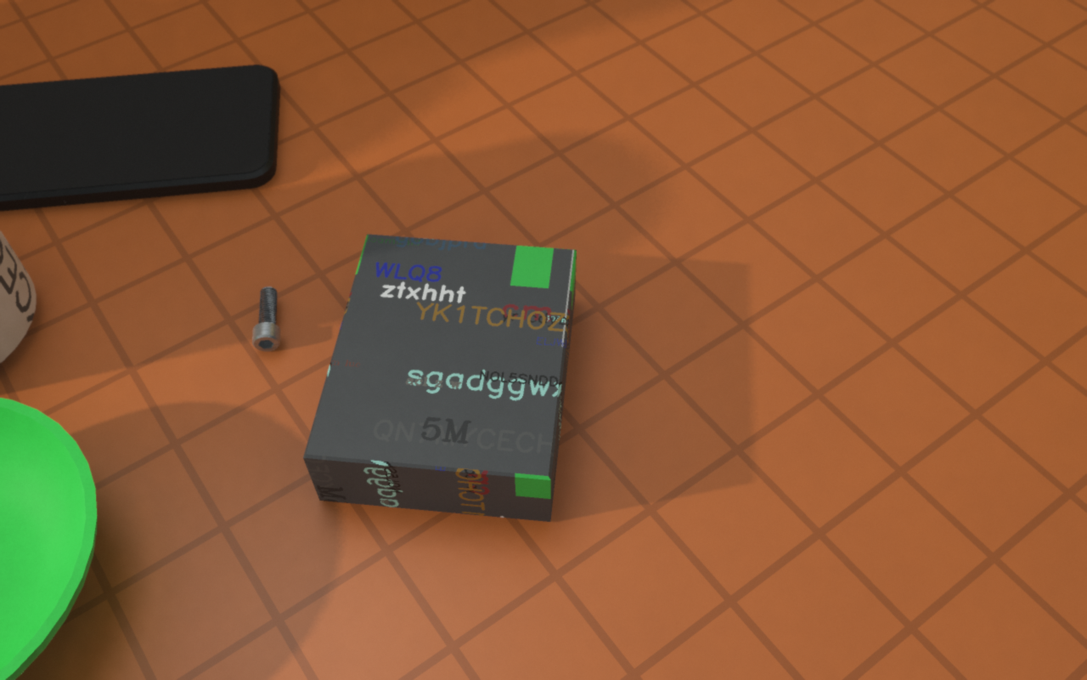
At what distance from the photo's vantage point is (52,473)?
29.6cm

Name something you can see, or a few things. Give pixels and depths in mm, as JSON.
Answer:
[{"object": "bolt", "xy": [267, 322], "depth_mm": 337}]

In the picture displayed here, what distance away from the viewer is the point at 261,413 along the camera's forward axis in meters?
0.326

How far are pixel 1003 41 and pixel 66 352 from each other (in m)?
0.406

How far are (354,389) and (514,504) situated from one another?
0.059m

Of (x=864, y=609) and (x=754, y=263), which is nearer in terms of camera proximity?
(x=864, y=609)

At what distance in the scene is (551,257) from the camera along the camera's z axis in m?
0.330

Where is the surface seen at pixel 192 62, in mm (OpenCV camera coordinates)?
(-154, -122, 436)

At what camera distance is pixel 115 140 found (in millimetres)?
393

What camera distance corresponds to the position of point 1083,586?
0.290m

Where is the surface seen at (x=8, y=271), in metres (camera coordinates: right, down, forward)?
(-0.176, -0.023, 0.328)

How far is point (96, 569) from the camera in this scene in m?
0.294

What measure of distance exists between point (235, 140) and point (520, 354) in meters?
0.167

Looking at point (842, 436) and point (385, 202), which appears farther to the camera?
point (385, 202)

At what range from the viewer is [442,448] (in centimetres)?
28.6

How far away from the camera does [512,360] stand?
0.999ft

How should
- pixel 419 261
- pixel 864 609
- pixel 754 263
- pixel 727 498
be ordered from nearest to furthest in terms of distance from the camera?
pixel 864 609, pixel 727 498, pixel 419 261, pixel 754 263

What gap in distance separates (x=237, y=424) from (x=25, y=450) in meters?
0.062
